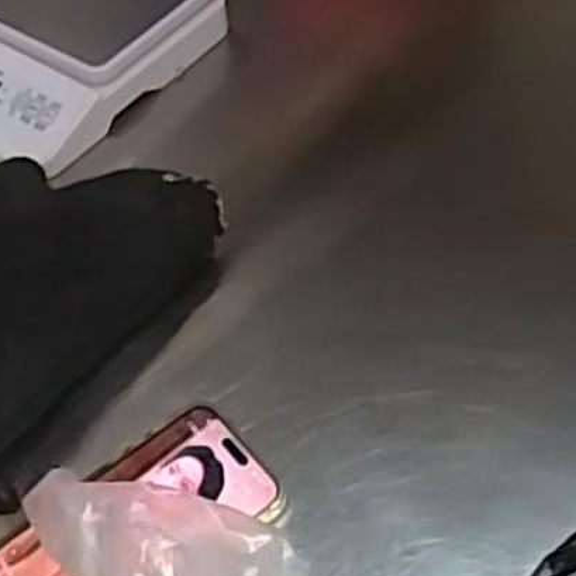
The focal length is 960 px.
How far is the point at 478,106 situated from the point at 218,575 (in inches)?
30.17

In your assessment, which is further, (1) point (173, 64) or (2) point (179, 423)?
(1) point (173, 64)

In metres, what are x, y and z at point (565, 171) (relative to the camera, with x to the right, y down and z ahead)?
(0.303, -0.128, 1.038)

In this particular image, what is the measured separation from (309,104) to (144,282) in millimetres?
539

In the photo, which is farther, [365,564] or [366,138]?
[366,138]

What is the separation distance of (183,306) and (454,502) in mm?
202

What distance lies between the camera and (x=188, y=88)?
75.8cm

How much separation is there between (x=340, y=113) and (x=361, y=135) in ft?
0.119

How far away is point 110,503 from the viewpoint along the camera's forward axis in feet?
1.154

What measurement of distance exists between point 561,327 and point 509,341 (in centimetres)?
6.5

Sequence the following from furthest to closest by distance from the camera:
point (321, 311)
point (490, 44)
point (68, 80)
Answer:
point (321, 311), point (490, 44), point (68, 80)

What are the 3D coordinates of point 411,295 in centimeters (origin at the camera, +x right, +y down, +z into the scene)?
(15.0, 0.8, 116.3)

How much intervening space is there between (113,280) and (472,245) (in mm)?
634

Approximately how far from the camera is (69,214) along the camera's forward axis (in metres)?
0.595

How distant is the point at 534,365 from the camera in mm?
1161

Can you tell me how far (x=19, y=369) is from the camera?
528 millimetres

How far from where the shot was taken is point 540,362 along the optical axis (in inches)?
45.40

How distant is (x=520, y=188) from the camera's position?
3.495ft

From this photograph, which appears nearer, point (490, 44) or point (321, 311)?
point (490, 44)

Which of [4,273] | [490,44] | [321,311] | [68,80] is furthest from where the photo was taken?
[321,311]

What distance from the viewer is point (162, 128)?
75.5cm

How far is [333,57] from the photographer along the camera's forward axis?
3.343 ft

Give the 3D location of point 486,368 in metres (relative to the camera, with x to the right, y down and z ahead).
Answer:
(0.242, 0.097, 1.176)
